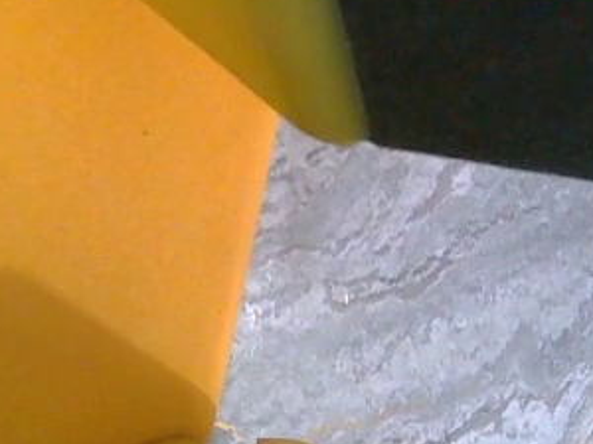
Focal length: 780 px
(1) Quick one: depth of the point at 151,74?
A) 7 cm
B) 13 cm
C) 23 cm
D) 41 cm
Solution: A) 7 cm
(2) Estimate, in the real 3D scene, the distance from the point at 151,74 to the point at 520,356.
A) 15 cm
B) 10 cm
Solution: B) 10 cm
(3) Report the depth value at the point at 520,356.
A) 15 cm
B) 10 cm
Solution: A) 15 cm
